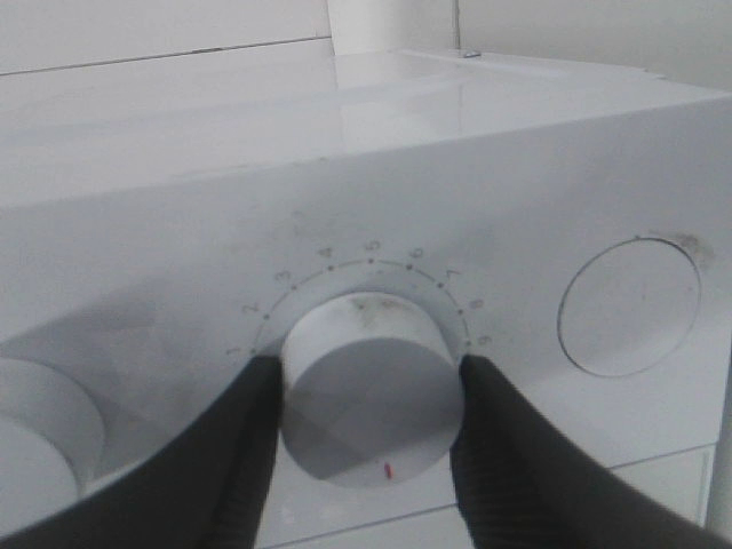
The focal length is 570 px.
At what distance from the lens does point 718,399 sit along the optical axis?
0.145 meters

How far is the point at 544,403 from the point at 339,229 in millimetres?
66

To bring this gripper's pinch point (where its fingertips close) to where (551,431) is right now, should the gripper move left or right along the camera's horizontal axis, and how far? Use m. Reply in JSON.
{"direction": "right", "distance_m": 0.030}

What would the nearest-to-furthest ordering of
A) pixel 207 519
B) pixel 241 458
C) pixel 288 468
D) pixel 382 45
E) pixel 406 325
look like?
pixel 207 519 < pixel 241 458 < pixel 406 325 < pixel 288 468 < pixel 382 45

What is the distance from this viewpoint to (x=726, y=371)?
142 millimetres

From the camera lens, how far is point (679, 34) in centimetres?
16.6

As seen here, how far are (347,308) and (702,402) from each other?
9.7 centimetres

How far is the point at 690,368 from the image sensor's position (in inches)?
5.46

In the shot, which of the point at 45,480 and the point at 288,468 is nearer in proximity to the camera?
the point at 45,480

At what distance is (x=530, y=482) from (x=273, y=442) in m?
0.052

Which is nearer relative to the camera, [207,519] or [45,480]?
[207,519]

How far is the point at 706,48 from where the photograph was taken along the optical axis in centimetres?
15.7

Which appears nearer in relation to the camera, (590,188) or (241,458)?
(241,458)

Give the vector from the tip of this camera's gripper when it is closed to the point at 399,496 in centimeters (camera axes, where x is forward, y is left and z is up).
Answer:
(1.9, -0.8, -2.8)

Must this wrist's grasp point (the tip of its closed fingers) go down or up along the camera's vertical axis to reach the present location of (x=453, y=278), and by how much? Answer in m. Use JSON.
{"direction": "up", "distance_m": 0.026}

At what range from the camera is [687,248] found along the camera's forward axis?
0.127 m

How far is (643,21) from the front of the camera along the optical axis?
181 mm

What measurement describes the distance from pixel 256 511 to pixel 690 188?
0.355 feet

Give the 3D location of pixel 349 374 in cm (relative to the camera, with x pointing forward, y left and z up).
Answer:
(10.3, 0.3, -2.2)

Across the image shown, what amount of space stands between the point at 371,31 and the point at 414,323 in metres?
0.543

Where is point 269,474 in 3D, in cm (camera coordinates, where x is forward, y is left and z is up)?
(11.1, 1.9, -4.2)

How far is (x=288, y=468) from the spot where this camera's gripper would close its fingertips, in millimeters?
27

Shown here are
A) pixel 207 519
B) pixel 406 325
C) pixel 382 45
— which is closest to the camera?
pixel 207 519

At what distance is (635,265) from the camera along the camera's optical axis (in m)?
0.126

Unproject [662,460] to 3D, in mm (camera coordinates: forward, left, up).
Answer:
(149, -76, -53)

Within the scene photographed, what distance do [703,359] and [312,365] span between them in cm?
9.8

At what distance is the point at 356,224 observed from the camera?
0.366 ft
